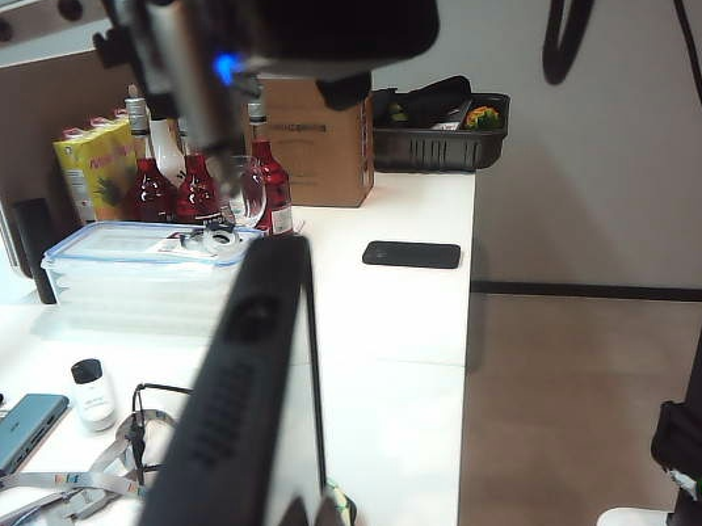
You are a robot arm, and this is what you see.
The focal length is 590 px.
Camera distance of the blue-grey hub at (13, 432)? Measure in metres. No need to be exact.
That's 0.63 metres.
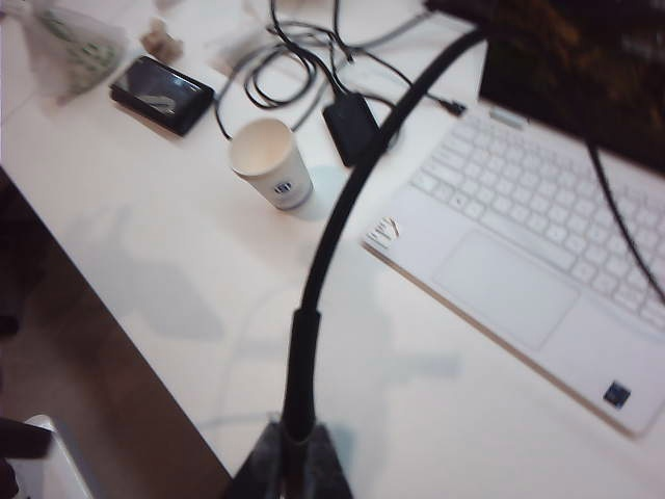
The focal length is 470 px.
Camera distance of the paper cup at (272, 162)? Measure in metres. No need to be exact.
That's 0.50 metres.
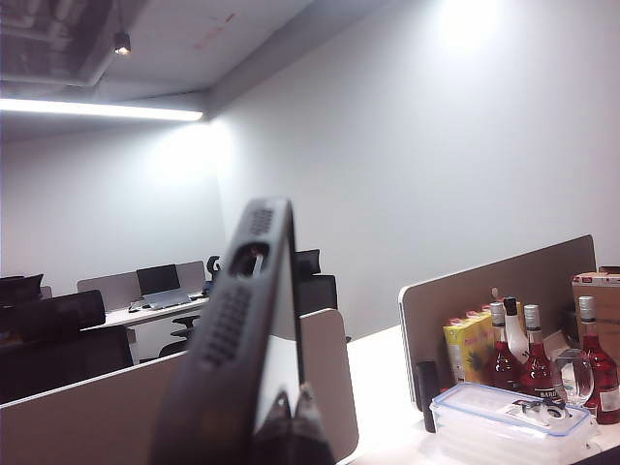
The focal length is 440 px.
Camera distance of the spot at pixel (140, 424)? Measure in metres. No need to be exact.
That's 0.71 metres.
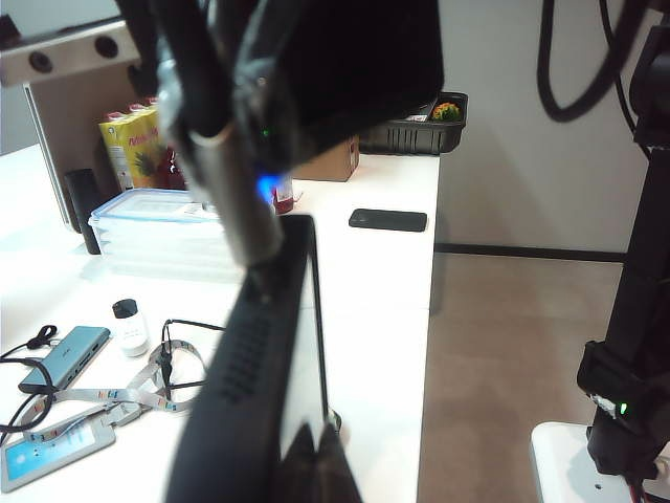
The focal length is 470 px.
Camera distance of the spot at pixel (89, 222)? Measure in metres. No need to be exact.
That's 0.81 metres.
